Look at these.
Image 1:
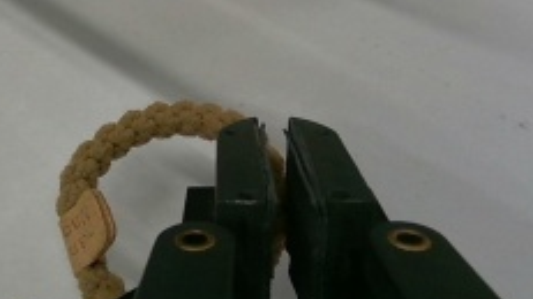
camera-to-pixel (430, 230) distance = 0.074m
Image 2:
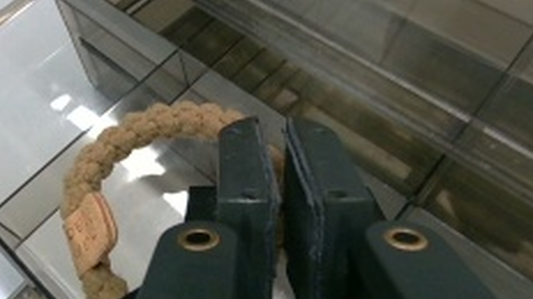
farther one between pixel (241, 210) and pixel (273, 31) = pixel (273, 31)
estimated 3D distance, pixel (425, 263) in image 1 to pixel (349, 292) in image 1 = 0.016m
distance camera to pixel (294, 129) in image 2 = 0.102m
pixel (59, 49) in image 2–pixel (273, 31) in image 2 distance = 0.180m
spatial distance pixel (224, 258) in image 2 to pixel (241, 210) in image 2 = 0.011m
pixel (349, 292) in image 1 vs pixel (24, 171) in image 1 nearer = pixel (349, 292) in image 1
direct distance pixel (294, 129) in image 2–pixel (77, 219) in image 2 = 0.046m
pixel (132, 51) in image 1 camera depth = 0.162m
